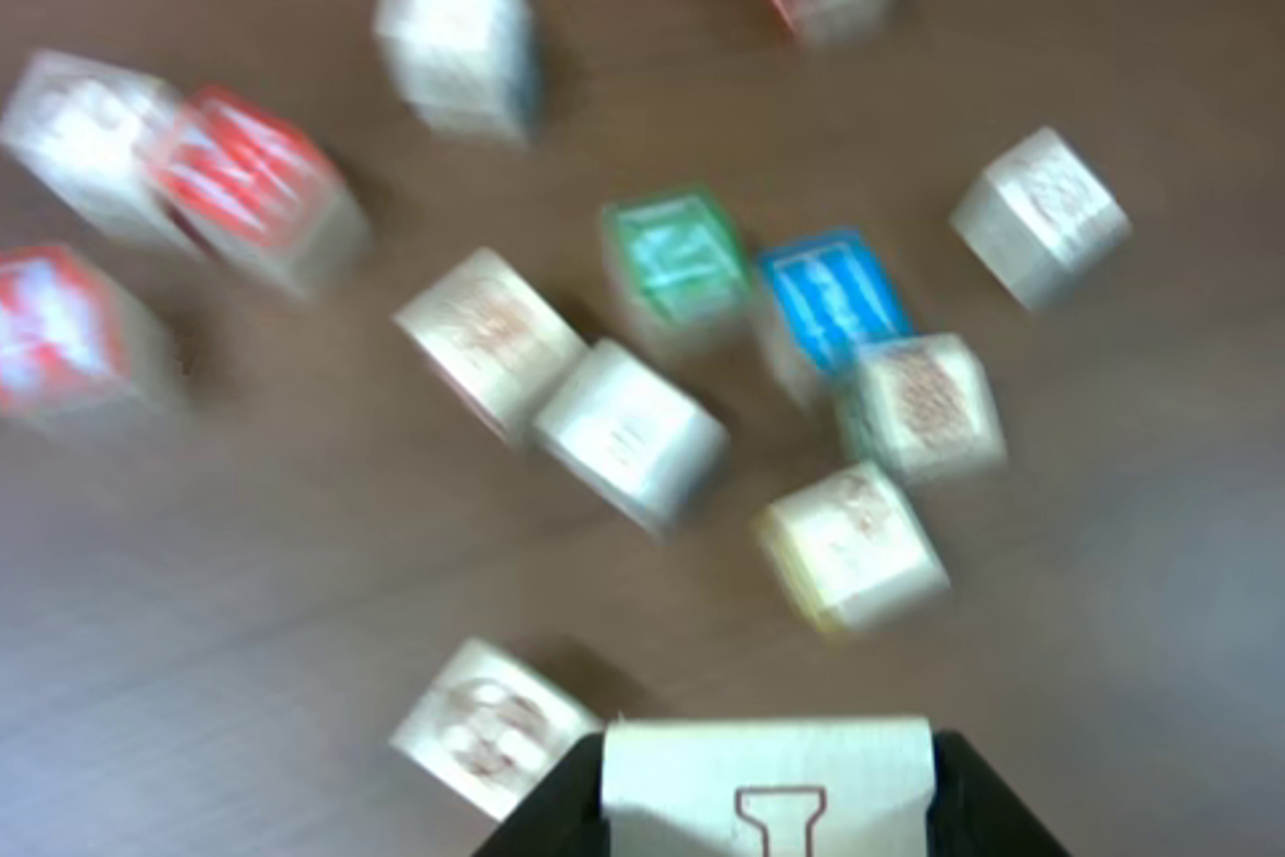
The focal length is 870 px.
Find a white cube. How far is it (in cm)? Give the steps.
Location: (491, 729)
Opposite edges: (452, 789), (537, 676)
Apparent size = √((537 - 452)² + (789 - 676)²) = 141 px
Physical size ≈ 3.0 cm
Distance = focal length · physical size / apparent size = 870 · 3.0 / 141 = 18.5 cm
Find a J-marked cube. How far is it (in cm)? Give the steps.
Location: (627, 432)
Opposite edges: (593, 485), (670, 385)
Apparent size = √((670 - 593)² + (485 - 385)²) = 126 px
Physical size ≈ 3.2 cm
Distance = focal length · physical size / apparent size = 870 · 3.2 / 126 = 22.1 cm
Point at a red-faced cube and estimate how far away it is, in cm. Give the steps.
Location: (57, 349)
Opposite edges: (32, 251), (77, 433)
Apparent size = √((77 - 32)² + (433 - 251)²) = 187 px
Physical size ≈ 4.5 cm
Distance = focal length · physical size / apparent size = 870 · 4.5 / 187 = 20.9 cm
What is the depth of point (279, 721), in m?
0.216
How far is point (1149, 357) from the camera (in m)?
0.279
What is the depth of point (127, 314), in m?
0.218
